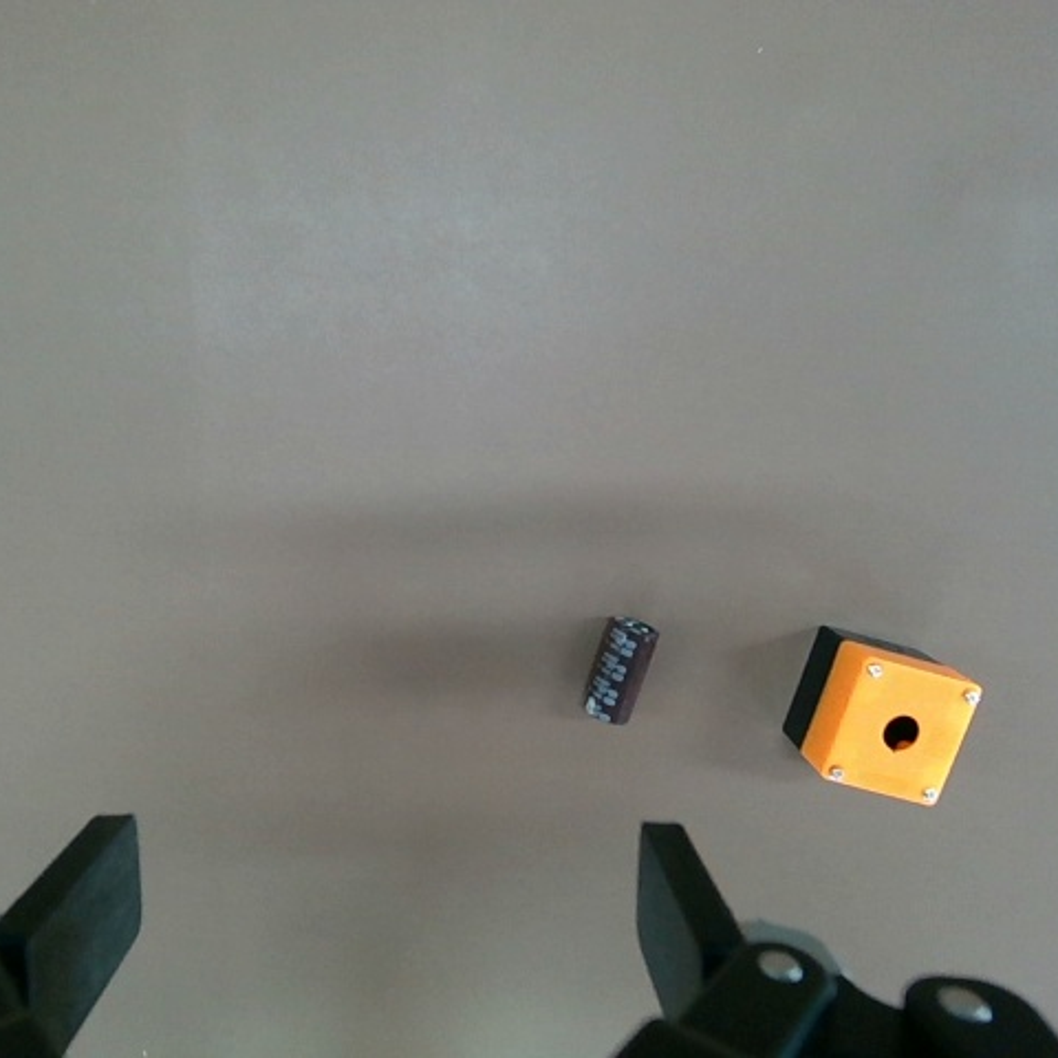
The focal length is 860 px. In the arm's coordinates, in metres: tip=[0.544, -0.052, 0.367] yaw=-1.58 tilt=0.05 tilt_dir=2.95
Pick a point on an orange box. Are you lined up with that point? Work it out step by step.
Orange box: pixel (880, 715)
Spot straight below the gripper: (434, 532)
Offset right in the picture ≈ 0.256 m
Offset up in the picture ≈ -0.098 m
Picture right, in the arm's axes = (cos(yaw), sin(yaw)) = (cos(-1.58), sin(-1.58)) = (-0.009, -1.000)
Picture up, in the arm's axes = (-sin(yaw), cos(yaw)) = (1.000, -0.009)
Move = offset right × picture right + offset up × picture up = 0.256 × (-0.009, -1.000) + (-0.098) × (1.000, -0.009) = (-0.100, -0.255) m
New position = tip + move = (0.544, -0.052) + (-0.100, -0.255) = (0.444, -0.307) m
Distance to move = √((-0.100)² + (-0.255)²) = 0.274 m
Lined up (within 0.02 m)? 0.274 ≥ 0.02, so no
